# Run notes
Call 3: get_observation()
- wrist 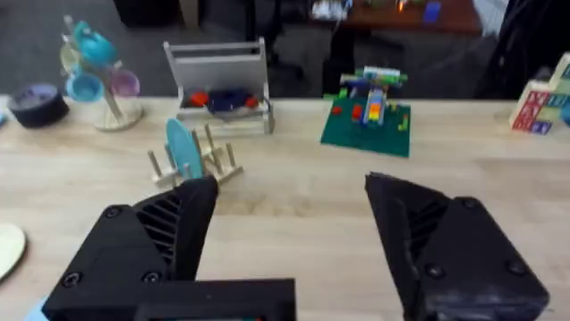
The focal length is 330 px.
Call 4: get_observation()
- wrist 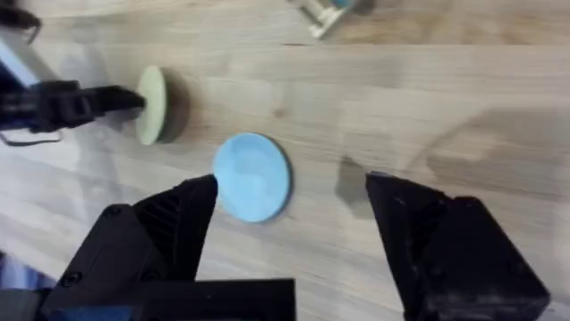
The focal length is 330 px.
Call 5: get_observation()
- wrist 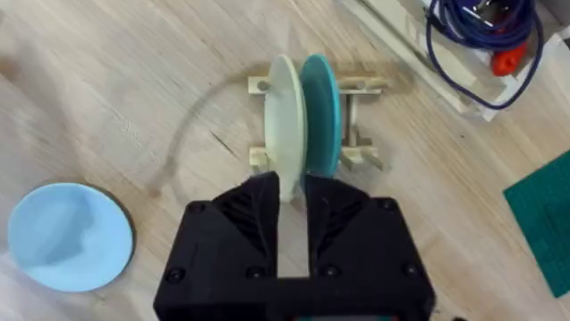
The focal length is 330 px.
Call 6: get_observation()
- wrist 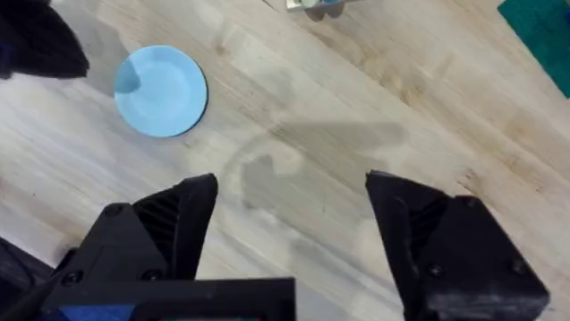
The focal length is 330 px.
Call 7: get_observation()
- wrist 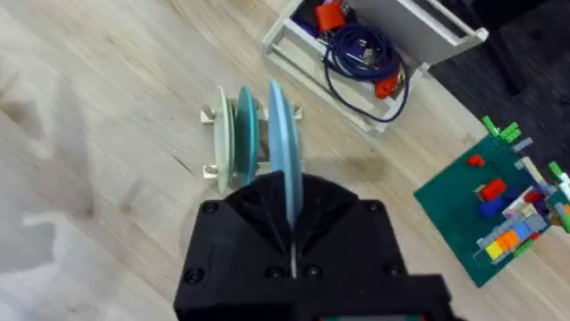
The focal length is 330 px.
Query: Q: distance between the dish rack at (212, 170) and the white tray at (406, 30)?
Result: Approximately 0.28 m.
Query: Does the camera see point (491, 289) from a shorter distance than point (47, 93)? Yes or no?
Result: No
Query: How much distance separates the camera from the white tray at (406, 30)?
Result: The camera is 0.37 m from the white tray at (406, 30).
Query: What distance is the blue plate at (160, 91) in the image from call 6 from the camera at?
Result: Somewhere near 0.42 m.
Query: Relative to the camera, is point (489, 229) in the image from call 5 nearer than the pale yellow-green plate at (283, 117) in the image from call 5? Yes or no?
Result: No
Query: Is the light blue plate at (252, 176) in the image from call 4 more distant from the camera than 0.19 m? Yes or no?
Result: Yes
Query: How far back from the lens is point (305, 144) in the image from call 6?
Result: 0.44 m.
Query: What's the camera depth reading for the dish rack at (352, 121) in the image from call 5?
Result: The dish rack at (352, 121) in the image from call 5 sits about 0.32 m away.
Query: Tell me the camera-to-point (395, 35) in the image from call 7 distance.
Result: Point (395, 35) in the image from call 7 sits about 0.39 m away.
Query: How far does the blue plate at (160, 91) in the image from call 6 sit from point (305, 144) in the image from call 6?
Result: They're about 0.20 m apart.
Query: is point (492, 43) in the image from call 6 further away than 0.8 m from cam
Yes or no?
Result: No
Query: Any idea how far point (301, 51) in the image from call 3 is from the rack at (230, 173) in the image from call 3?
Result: The distance is about 2.34 m.
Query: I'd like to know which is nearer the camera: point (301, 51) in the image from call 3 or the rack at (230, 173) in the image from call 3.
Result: Looks like the rack at (230, 173) in the image from call 3.
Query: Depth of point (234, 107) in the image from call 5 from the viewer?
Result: The camera is 0.32 m from point (234, 107) in the image from call 5.
